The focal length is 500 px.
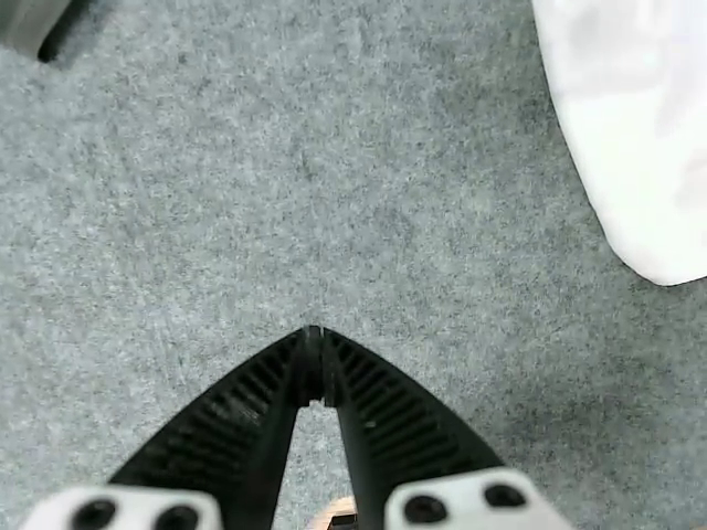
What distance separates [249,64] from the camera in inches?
8.45

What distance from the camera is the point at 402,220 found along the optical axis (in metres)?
0.225

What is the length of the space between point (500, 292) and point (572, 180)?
5.7 cm

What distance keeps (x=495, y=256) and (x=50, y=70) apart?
0.212 meters

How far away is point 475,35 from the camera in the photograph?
0.207 meters

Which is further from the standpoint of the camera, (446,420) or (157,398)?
(157,398)

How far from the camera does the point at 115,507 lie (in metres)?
0.072

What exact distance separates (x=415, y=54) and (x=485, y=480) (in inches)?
7.03

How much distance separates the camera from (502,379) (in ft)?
0.779

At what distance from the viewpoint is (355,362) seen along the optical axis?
0.382 feet

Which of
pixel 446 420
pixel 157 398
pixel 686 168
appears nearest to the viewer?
pixel 446 420

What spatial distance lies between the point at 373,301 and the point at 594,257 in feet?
0.325

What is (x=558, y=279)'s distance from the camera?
22.6 centimetres

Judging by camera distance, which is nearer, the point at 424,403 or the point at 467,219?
the point at 424,403

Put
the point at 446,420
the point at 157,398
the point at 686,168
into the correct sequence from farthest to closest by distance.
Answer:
the point at 157,398 > the point at 686,168 > the point at 446,420

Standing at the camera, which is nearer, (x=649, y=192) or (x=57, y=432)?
(x=649, y=192)

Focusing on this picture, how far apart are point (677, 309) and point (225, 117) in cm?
21.7

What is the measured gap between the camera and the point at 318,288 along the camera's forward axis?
0.234m

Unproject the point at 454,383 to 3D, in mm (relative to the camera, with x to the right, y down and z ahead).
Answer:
(55, 59, 240)

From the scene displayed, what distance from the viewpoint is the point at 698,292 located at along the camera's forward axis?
0.729ft

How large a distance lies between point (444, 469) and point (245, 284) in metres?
0.167

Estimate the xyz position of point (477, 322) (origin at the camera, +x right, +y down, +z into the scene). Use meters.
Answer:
(0.064, 0.029, 0.232)

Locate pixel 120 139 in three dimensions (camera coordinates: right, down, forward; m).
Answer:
(-0.097, -0.053, 0.225)
